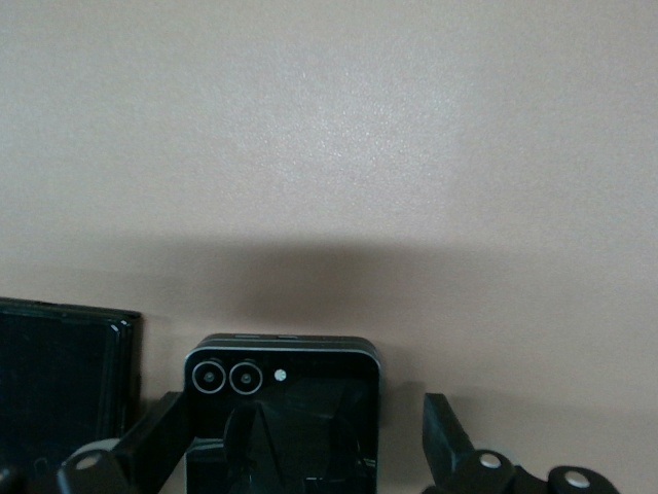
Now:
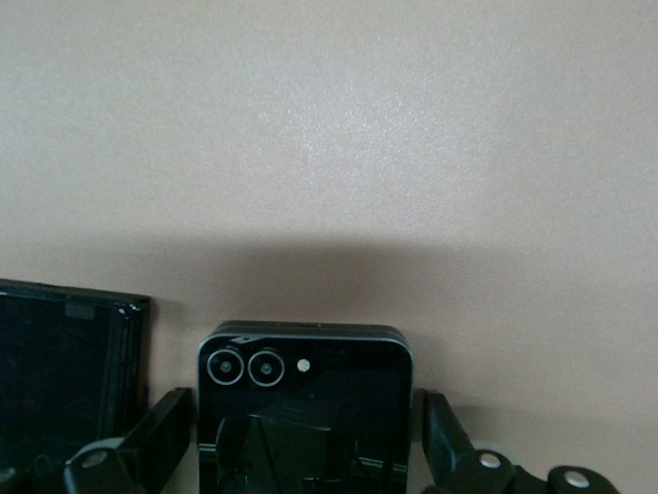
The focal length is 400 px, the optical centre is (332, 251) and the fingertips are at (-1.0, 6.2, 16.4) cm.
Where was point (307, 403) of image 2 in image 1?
[284, 409]
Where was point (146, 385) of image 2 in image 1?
[138, 395]
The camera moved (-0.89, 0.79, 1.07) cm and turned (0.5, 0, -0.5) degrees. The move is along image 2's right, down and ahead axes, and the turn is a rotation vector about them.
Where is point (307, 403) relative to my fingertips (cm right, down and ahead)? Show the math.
Match in image 1: (284, 409)
Lens distortion: small
Corrected for the turn = (284, 409) rotated by (-0.5, 0, 0.5) degrees = (282, 413)
Shift in x = 282 - 307 = -25 px
Pixels from centre = 282 - 332 = -50 px
Depth = (focal length * move right - pixels from centre * move ahead) / shift = (400 * (-0.89) - (-50) * 1.07) / (-25) = (-356 - (-53.5)) / (-25) = -302.5 / (-25) = 12.1 cm
Right of the camera = (x - centre x) * depth / focal length = (307 - 332) * 12.1 / 400 = -0.8 cm
Down from the camera = (y - centre y) * depth / focal length = (403 - 251) * 12.1 / 400 = 4.6 cm
Offset = (right, down, depth) - fingertips = (-0.8, 4.6, 12.1) - (-1.0, 6.2, 16.4) = (0.2, -1.6, -4.3) cm
Between the fingers? no
